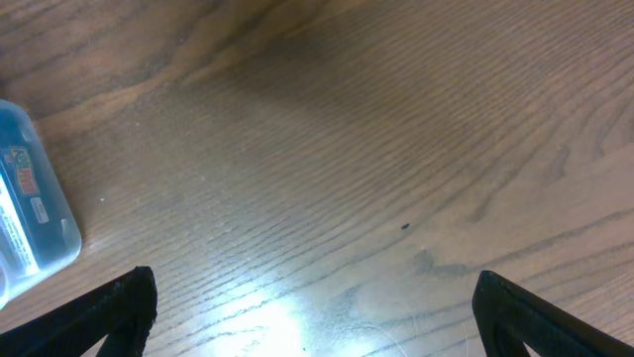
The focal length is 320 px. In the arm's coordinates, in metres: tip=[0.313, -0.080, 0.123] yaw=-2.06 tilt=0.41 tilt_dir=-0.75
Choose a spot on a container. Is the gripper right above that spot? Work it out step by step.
Container: at (41, 237)
Spot straight below the gripper: (294, 220)
Gap right in the picture ≈ -0.150 m
Gap up in the picture ≈ -0.004 m
Picture right, in the arm's axes = (cos(yaw), sin(yaw)) = (cos(-2.06), sin(-2.06)) = (-0.470, -0.883)
Picture up, in the arm's axes = (-sin(yaw), cos(yaw)) = (0.883, -0.470)
Move = gap right × picture right + gap up × picture up = -0.150 × (-0.470, -0.883) + (-0.004) × (0.883, -0.470) = (0.067, 0.134) m
Goal = tip + move = (0.313, -0.080) + (0.067, 0.134) = (0.380, 0.054) m
Length of the move = √(0.067² + 0.134²) = 0.150 m
Lined up (within 0.02 m)? 0.150 ≥ 0.02, so no
